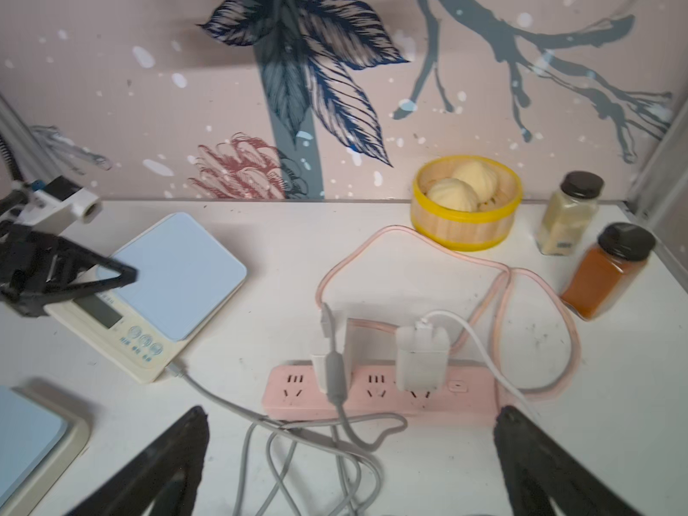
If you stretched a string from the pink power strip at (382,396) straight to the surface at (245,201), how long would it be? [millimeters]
~508 mm
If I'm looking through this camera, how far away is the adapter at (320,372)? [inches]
~10.4 in
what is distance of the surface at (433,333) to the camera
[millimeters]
~257 mm
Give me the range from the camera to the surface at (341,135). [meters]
~0.538 m
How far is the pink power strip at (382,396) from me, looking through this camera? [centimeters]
~28.1 cm
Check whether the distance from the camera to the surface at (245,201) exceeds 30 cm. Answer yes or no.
Yes
